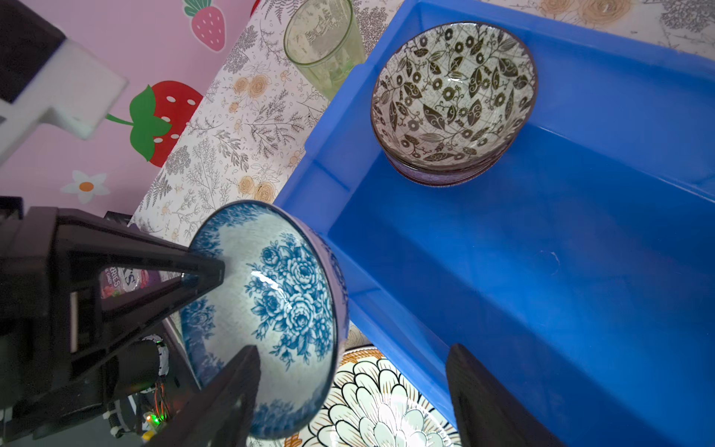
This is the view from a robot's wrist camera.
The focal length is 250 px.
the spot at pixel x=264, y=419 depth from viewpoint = 5.4 inches
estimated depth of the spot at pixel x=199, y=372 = 6.0 inches
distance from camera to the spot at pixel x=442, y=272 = 10.0 inches
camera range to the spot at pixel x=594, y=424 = 7.6 inches
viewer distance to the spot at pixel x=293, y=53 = 10.7 inches
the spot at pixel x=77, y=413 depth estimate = 10.5 inches
